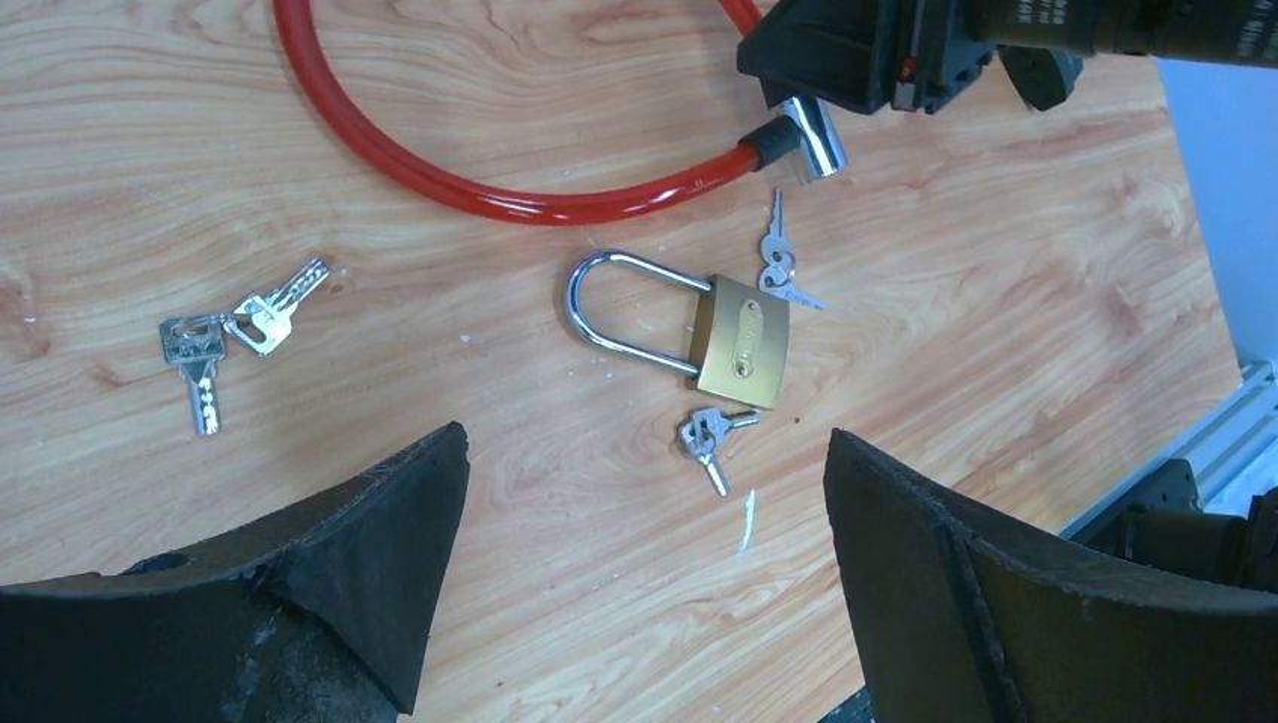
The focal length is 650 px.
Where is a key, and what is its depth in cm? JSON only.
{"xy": [193, 339], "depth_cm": 21.9}
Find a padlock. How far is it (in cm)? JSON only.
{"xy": [734, 365], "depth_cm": 30.7}
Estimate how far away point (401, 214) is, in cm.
25.8
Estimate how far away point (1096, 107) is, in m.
0.51
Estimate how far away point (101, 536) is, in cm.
20.5
